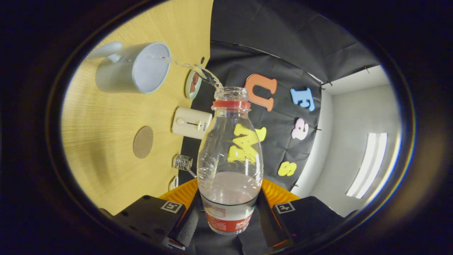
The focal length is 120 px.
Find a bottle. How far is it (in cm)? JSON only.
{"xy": [230, 152], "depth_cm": 8.2}
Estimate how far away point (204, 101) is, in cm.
75.7
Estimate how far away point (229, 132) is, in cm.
8.4
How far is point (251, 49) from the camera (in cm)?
75.0
